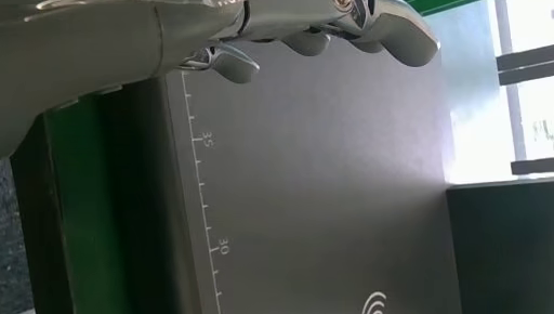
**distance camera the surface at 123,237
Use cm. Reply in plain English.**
Roughly 20.9 cm from the viewpoint.

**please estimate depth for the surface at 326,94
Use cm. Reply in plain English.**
Depth: 29.8 cm.

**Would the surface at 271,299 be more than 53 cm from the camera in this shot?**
no

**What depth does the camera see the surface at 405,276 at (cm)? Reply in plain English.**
35.2 cm.

